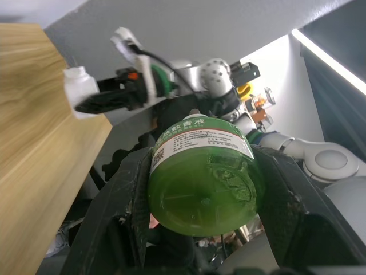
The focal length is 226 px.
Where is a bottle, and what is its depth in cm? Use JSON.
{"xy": [200, 178], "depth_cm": 7.1}
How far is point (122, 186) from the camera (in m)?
0.067
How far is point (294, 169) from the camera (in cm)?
7.1
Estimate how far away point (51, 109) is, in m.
0.418
